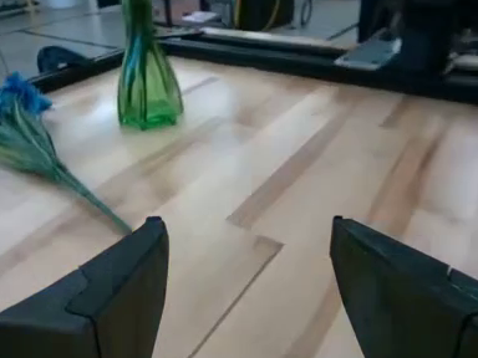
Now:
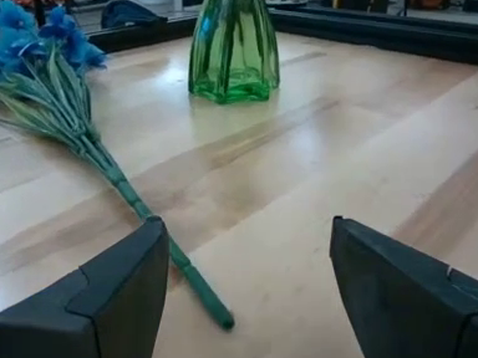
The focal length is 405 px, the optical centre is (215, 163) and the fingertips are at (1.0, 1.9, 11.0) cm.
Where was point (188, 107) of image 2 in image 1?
[121, 135]
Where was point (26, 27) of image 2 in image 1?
out of view
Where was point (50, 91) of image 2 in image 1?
[22, 136]
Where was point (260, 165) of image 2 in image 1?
[174, 171]
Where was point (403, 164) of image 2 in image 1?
[259, 160]
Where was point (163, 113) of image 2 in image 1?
[104, 141]
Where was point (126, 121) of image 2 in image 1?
[79, 149]
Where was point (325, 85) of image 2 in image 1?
[217, 106]
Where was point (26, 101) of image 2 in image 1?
[4, 145]
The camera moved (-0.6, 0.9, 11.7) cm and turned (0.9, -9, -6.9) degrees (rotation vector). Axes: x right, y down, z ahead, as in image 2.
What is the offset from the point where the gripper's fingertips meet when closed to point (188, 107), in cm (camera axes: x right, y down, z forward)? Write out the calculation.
In image 1: (121, 135)
Lens distortion: small
Corrected for the turn = (121, 135) rotated by (-0.9, 9, 6.9) degrees = (190, 135)
Disparity in y = 135 - 107 = 28 px
Pixels from centre = 135 - 163 = -28 px
Depth = (focal length × move down - pixels from centre × move ahead) / disparity = (405 × 0.9 - (-28) × 11.7) / 28 = (364.5 - (-327.6)) / 28 = 692.1 / 28 = 24.7 cm
Right of the camera = (x - centre x) × depth / focal length = (188 - 215) × 24.7 / 405 = -1.6 cm
Down from the camera = (y - centre y) × depth / focal length = (107 - 163) × 24.7 / 405 = -3.4 cm
From the fingertips = (right, down, depth) - fingertips = (-1.6, -3.4, 24.7) - (1.0, 1.9, 11.0) = (-2.6, -5.3, 13.7) cm
Would the fingertips close on that exact spot? no
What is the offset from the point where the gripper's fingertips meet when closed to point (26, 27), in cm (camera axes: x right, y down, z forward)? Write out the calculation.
In image 1: out of view, so can't triangulate
Depth ≈ 28.9 cm
Right of the camera = (x - centre x) × depth / focal length = (26 - 215) × 28.9 / 405 = -13.5 cm
Down from the camera = (y - centre y) × depth / focal length = (27 - 163) × 28.9 / 405 = -9.7 cm
From the fingertips = (right, down, depth) - fingertips = (-13.5, -9.7, 28.9) - (1.0, 1.9, 11.0) = (-14.5, -11.6, 17.9) cm
Would the fingertips close on that exact spot? no
